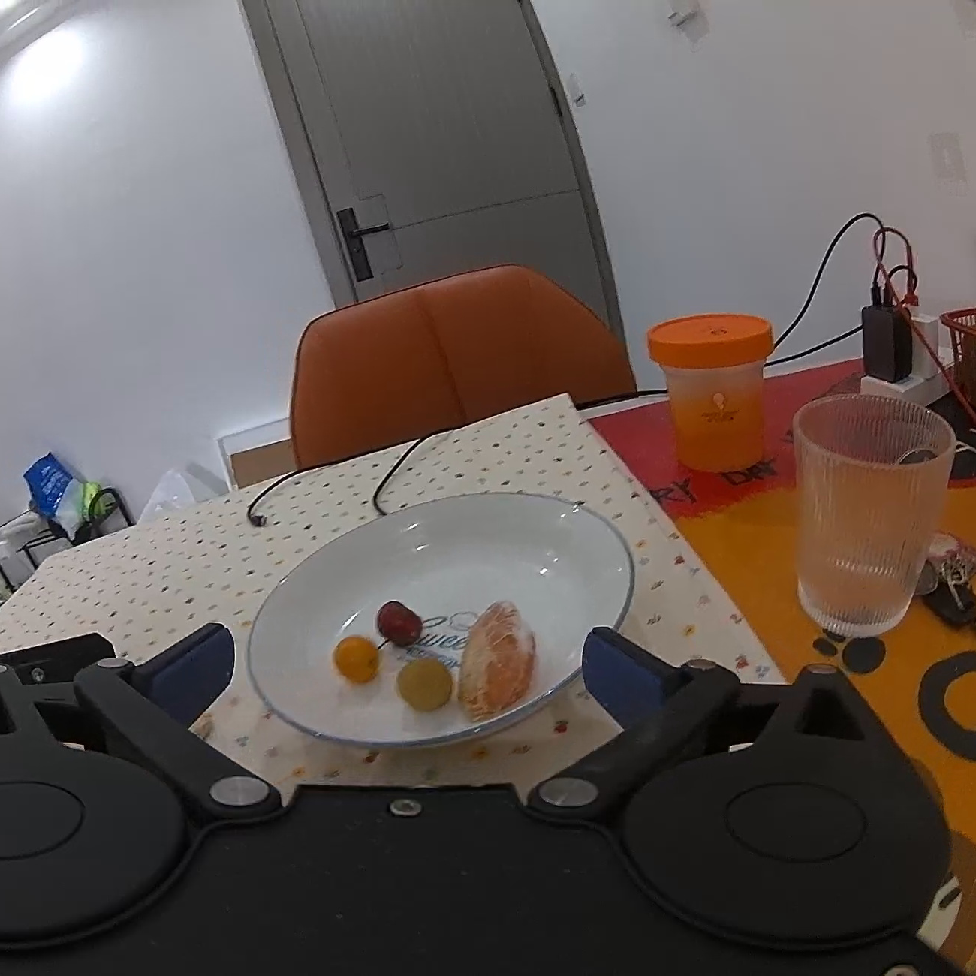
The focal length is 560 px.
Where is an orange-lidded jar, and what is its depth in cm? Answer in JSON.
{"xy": [712, 357], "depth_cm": 33.4}
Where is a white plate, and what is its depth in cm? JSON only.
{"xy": [450, 557], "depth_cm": 35.2}
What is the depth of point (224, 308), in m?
1.654
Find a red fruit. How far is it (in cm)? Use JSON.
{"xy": [399, 625], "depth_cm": 28.7}
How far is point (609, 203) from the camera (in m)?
1.410
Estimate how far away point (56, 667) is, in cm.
16.4
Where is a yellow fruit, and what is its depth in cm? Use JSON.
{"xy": [358, 658], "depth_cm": 27.2}
